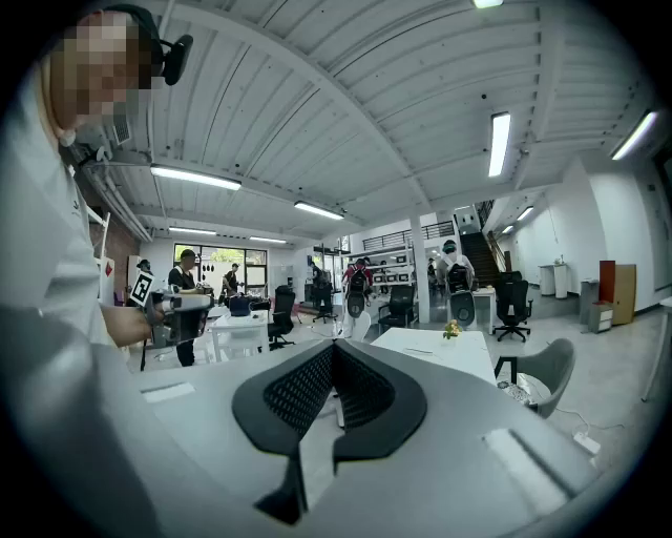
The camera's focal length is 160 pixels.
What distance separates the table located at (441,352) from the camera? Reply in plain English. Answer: The camera sees the table located at (441,352) at a depth of 0.73 m.
